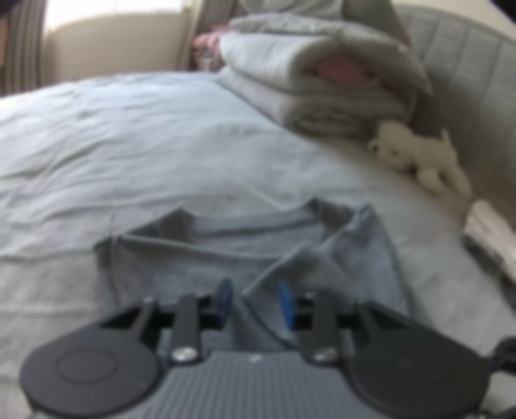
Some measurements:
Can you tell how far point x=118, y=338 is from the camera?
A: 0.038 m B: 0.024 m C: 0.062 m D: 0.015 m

C

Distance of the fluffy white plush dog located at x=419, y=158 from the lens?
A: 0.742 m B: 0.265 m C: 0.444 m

C

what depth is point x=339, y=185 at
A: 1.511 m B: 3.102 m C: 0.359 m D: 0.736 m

C

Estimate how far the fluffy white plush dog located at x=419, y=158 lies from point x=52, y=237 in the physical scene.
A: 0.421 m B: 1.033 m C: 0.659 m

C

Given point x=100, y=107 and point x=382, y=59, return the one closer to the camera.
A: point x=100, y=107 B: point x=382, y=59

B

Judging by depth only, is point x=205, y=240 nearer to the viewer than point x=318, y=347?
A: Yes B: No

B

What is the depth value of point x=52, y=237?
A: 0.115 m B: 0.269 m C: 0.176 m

C

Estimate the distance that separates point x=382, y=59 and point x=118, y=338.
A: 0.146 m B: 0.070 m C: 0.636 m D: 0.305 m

C

